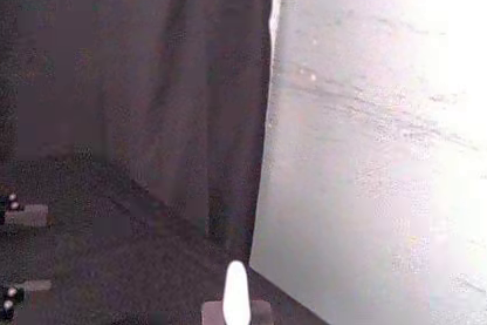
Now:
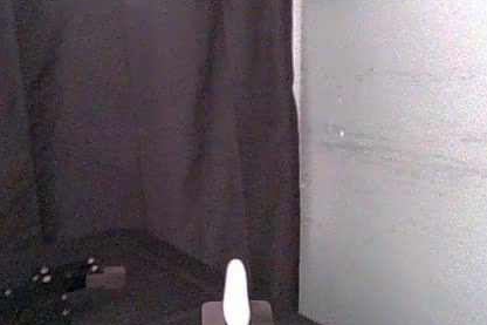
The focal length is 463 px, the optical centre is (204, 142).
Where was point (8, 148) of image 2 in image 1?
out of view
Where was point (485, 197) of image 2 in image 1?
[441, 159]
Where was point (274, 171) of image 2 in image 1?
[241, 108]
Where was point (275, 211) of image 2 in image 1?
[239, 148]
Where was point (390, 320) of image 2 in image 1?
[335, 264]
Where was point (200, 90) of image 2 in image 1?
[171, 16]
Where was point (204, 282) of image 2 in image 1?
[152, 216]
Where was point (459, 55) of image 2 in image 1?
[441, 8]
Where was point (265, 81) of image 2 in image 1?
[241, 12]
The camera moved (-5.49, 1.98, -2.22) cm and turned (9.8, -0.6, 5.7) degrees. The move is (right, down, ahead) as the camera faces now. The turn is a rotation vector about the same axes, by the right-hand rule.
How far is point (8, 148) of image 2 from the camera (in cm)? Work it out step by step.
Match in image 1: out of view, so can't triangulate
Depth by eye ≈ 69.7 cm
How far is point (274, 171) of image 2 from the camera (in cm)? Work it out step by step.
Match in image 1: (241, 108)
Lens distortion: small
With the camera's turn undone = (241, 108) rotated by (-9.8, 0.6, -5.7) degrees = (246, 184)
Disparity in x = 246 - 274 = -28 px
Pixels from centre = 246 - 204 = 42 px
Depth = (focal length × move right - pixels from centre × move ahead) / disparity = (463 × (-5.49) - 42 × (-2.22)) / (-28) = (-2541.87 - (-93.24)) / (-28) = -2448.63 / (-28) = 87.5 cm
